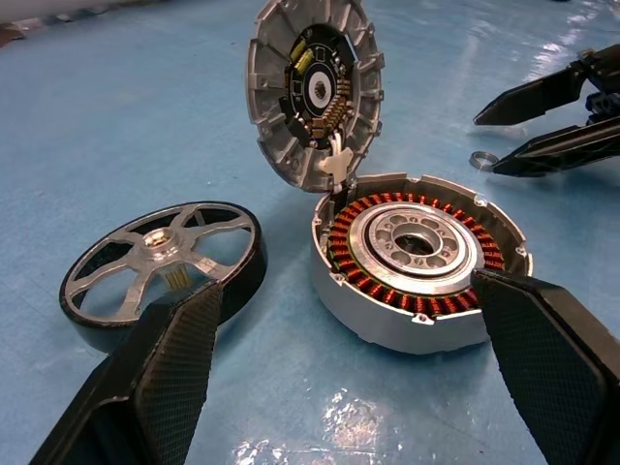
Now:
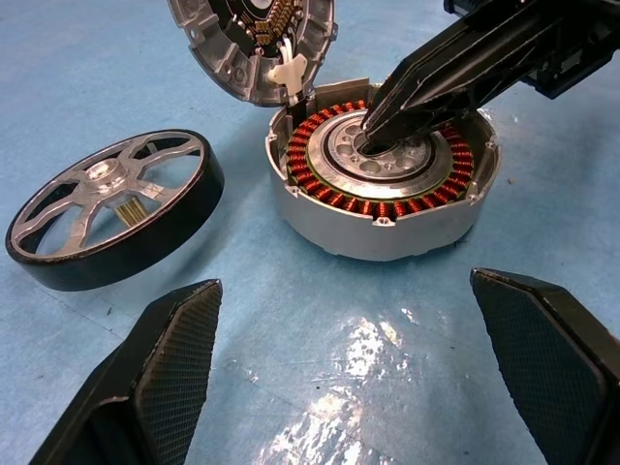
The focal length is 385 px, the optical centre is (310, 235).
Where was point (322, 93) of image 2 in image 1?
[362, 182]
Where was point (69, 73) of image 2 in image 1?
[123, 131]
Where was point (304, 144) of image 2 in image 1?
[346, 230]
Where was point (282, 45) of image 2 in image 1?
[333, 138]
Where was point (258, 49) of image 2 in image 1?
[312, 142]
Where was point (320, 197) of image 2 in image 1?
[360, 286]
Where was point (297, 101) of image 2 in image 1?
[341, 189]
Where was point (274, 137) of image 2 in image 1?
[319, 221]
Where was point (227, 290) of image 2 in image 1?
[261, 365]
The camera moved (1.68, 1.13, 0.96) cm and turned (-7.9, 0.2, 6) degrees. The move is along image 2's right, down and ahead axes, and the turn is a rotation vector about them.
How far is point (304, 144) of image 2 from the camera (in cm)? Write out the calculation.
Match in image 1: (346, 230)
Lens distortion: small
Corrected for the turn = (346, 230) rotated by (7.9, -0.2, -6) degrees = (342, 173)
Disparity in x = 342 − 304 = 38 px
Pixels from centre = 342 − 310 = 32 px
Depth = (focal length × move right − pixels from centre × move ahead) ÷ disparity = (385 × 1.68 − 32 × 0.96) ÷ 38 = (646.8 − 30.72) ÷ 38 = 616.08 ÷ 38 = 16.2 cm
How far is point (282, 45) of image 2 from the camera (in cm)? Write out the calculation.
Match in image 1: (333, 138)
Lens distortion: small
Corrected for the turn = (333, 138) rotated by (7.9, -0.2, -6) degrees = (319, 77)
Disparity in x = 319 − 282 = 37 px
Pixels from centre = 319 − 310 = 9 px
Depth = (focal length × move right − pixels from centre × move ahead) ÷ disparity = (385 × 1.68 − 9 × 0.96) ÷ 37 = (646.8 − 8.64) ÷ 37 = 638.16 ÷ 37 = 17.2 cm
